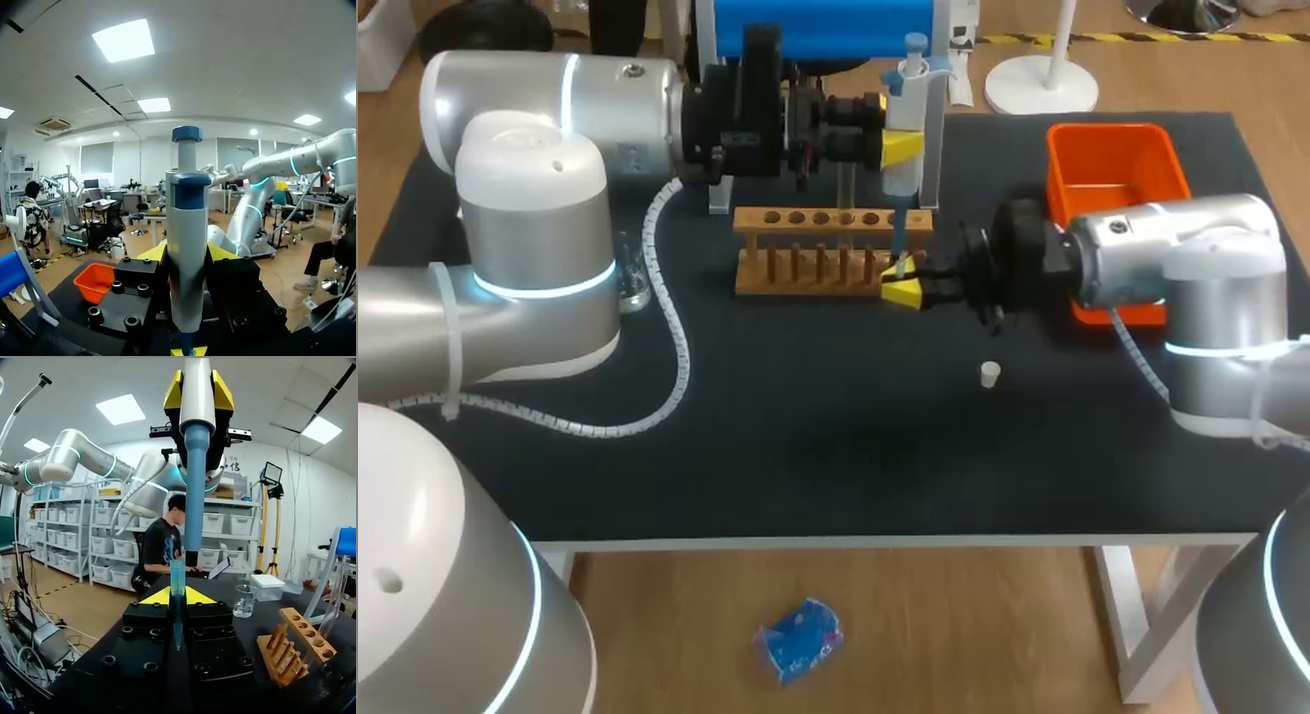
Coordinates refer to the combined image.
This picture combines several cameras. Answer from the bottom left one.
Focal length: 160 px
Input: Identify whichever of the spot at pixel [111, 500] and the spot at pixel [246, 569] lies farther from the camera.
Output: the spot at pixel [111, 500]
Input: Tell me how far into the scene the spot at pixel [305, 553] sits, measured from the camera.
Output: about 208cm
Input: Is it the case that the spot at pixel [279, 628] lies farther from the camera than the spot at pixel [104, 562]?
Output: no
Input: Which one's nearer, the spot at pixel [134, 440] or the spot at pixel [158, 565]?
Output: the spot at pixel [158, 565]
